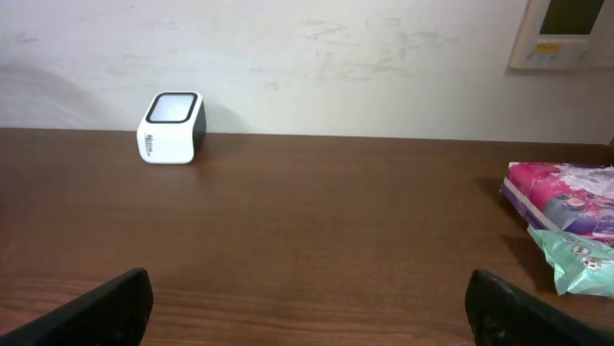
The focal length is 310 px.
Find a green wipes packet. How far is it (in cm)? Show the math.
Pixel: (578, 256)
Edge pixels: (569, 292), (572, 233)
Apparent size = √((572 - 569)² + (292 - 233)²) = 59 px
Actual size ≈ 5.8 cm
Distance from the camera = focal length · actual size / apparent size = 310 · 5.8 / 59 = 30.5 cm
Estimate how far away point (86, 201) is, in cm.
43.0
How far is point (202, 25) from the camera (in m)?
0.561
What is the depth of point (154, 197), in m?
0.440
